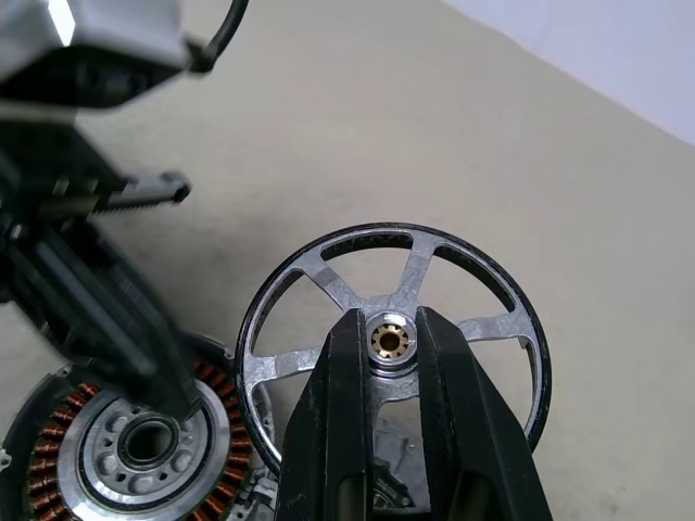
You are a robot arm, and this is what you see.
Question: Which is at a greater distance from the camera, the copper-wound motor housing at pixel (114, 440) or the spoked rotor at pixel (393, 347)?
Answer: copper-wound motor housing

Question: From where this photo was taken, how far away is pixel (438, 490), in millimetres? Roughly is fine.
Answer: 68

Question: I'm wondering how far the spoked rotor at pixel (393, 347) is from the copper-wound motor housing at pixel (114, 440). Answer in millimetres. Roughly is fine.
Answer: 110

